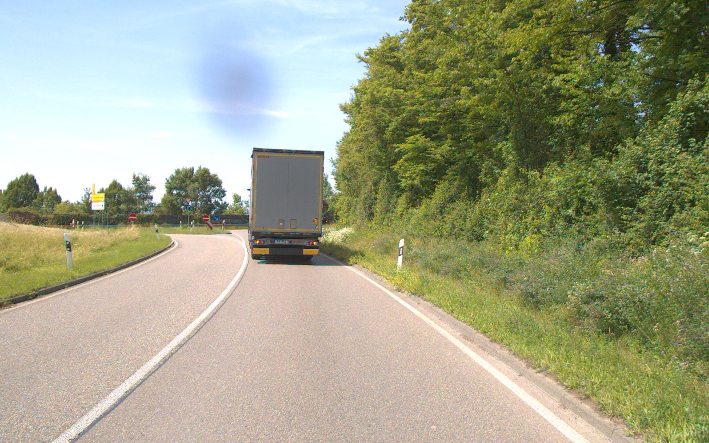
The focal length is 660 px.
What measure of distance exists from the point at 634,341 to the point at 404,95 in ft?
90.4

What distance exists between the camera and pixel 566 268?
438 inches

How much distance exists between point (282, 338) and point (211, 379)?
2.23 m

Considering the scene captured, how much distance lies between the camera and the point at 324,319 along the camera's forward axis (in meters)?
10.6

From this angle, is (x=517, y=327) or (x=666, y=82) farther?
(x=666, y=82)

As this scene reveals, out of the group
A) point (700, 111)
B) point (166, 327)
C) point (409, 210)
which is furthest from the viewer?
point (409, 210)

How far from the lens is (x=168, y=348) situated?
26.1 feet

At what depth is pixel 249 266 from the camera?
871 inches

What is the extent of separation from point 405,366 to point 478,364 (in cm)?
82

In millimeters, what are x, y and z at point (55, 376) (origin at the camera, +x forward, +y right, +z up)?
(6537, -2984, -1474)

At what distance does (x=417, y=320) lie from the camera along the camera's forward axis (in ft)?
34.6

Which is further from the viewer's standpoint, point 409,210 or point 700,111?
point 409,210

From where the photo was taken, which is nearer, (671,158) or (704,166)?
(704,166)

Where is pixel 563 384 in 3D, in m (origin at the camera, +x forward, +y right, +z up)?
(6.01, 1.92, -1.43)

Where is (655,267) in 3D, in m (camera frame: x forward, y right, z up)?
(8.71, 4.01, -0.59)

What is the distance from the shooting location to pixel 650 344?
7.72 metres

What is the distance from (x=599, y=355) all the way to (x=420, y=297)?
6.64 meters

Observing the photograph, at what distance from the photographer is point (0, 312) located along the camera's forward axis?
1115cm

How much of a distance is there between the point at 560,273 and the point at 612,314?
2940 mm

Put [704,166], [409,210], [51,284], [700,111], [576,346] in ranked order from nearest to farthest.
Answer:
1. [576,346]
2. [704,166]
3. [700,111]
4. [51,284]
5. [409,210]

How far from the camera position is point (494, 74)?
1924 cm

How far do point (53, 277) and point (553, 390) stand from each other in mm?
13060

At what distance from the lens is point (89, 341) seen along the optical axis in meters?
8.51
